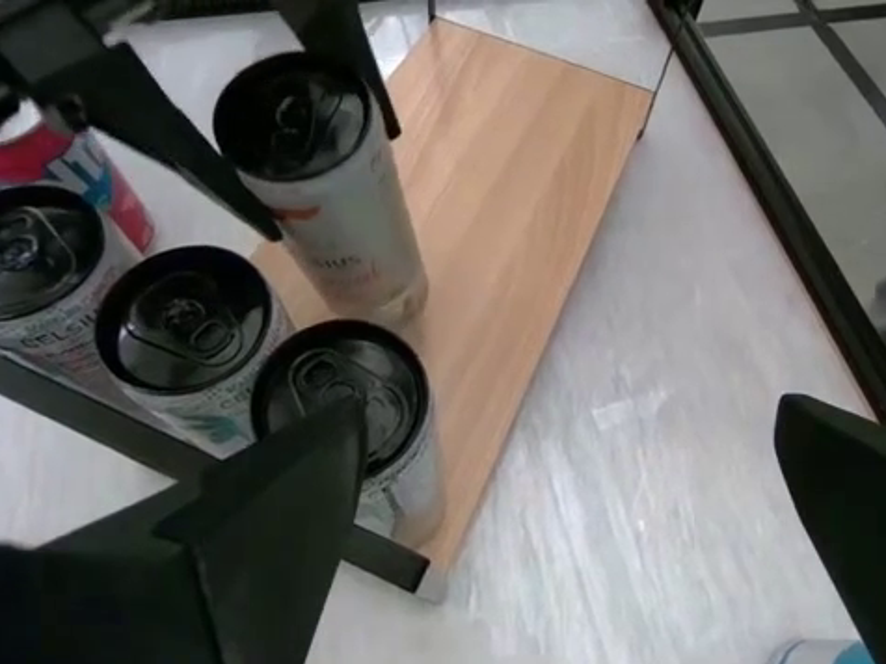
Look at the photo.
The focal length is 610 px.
Q: Forward gap along the gripper's axis between gripper tips and the black-topped cylindrical can seen at (26, 257)? Give it in cm.
A: 10.0
Q: Forward gap along the gripper's axis between gripper tips and the neighbour can seen at (345, 356)? Give it in cm.
A: 8.4
Q: Determine if the black-topped cylindrical can seen at (26, 257) is positioned left of the end effector.
A: Yep
